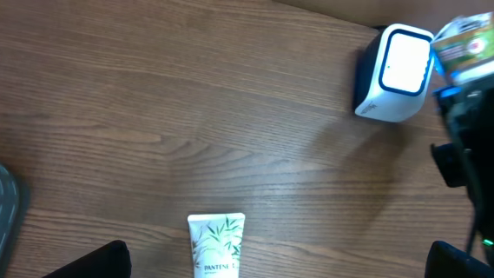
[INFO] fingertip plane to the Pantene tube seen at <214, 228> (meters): 0.231
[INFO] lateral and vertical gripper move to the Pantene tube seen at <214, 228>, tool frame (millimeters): 80 to the left, 184 down
